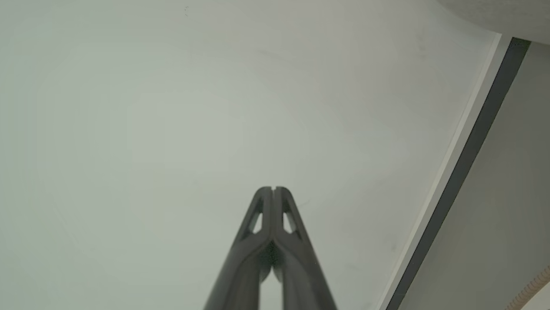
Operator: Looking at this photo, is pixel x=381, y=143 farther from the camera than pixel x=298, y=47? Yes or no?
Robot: yes
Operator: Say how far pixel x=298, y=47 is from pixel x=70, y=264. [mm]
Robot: 764 mm
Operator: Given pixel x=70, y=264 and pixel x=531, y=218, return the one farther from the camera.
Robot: pixel x=70, y=264
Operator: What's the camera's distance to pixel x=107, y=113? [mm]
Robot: 541 mm
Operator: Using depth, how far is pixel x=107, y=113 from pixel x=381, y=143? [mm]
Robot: 543 mm
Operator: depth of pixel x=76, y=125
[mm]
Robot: 547 mm
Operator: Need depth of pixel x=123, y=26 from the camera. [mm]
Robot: 478 mm
